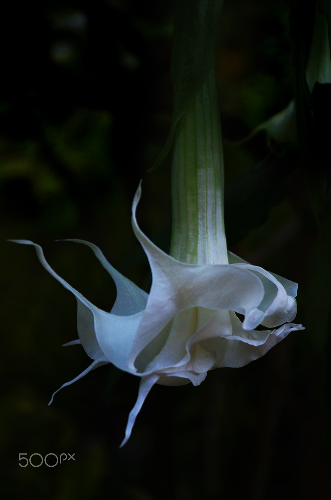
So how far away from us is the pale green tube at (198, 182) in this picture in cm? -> Its depth is about 39.5 cm.
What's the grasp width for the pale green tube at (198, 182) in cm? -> It measures about 3.3 cm.
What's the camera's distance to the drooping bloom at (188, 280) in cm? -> It's 33.2 cm away.
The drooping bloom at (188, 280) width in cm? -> I'd estimate 16.3 cm.
